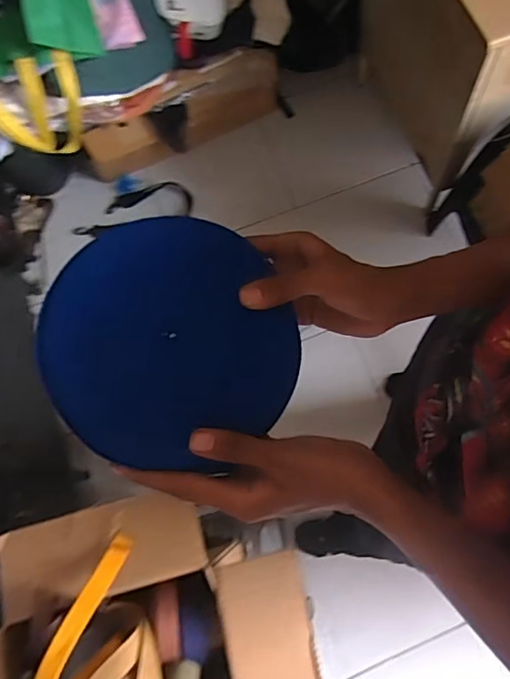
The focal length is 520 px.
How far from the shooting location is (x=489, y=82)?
36.54 inches

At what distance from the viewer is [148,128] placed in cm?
143.3

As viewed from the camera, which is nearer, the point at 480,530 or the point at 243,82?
the point at 480,530

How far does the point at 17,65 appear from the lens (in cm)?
108.9

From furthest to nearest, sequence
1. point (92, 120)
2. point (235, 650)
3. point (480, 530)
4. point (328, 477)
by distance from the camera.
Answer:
point (92, 120)
point (235, 650)
point (480, 530)
point (328, 477)

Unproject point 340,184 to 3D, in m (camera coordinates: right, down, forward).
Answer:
(0.279, -0.508, 1.606)

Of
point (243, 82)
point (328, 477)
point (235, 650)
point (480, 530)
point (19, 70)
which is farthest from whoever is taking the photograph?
point (243, 82)

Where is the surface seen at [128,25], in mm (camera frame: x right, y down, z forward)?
(-276, -700, 1122)

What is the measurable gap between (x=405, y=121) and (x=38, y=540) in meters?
1.327

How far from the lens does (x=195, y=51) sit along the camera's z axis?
129.1 cm

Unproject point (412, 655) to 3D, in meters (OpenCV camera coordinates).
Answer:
(0.396, 0.763, 1.327)

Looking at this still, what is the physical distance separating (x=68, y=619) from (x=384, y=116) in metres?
1.452

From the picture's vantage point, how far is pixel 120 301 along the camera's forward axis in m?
0.352

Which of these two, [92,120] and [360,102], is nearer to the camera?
[92,120]

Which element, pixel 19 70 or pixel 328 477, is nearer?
pixel 328 477

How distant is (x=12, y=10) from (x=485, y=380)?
1.167 metres

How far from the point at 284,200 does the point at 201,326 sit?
4.604 ft

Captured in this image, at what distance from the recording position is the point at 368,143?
154.8 cm

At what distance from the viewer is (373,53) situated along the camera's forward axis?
1428 mm

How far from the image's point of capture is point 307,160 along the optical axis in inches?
63.90

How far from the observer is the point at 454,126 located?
120.9 centimetres

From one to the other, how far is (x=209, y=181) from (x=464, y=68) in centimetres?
85.1

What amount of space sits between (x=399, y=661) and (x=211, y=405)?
126.4 centimetres
